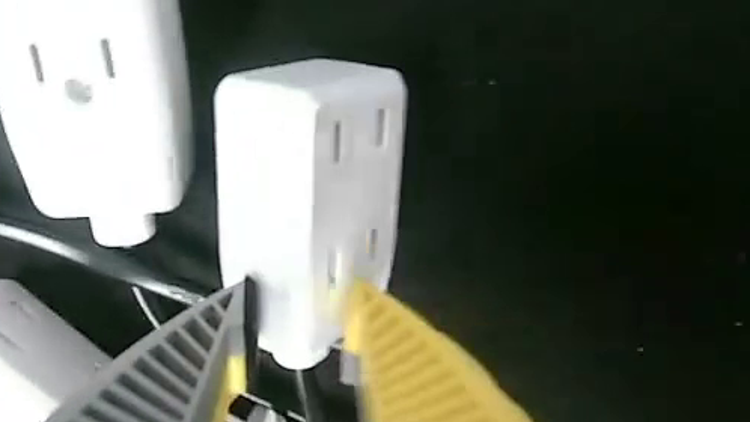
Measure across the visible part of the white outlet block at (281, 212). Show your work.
Actual size ≈ 3.1 cm
Edges: (217, 208), (397, 220)
Apparent size = sqrt((397 - 217)^2 + (220 - 208)^2) = 180 px
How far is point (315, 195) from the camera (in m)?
0.102
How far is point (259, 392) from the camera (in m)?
0.145
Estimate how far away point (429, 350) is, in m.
0.102
